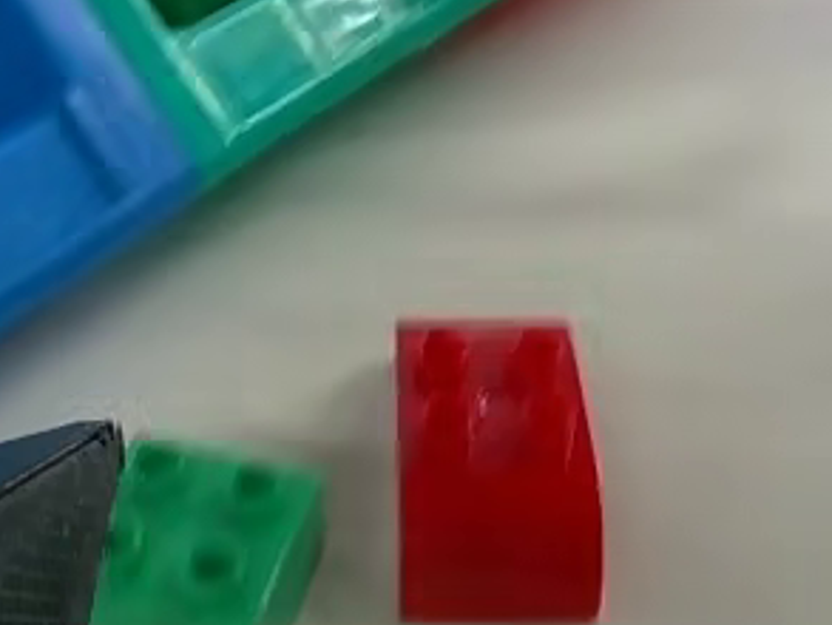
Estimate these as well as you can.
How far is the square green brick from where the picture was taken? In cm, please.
15.8cm

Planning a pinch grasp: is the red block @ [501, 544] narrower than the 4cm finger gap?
yes

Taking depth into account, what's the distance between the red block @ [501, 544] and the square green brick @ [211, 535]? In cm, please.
4.2cm

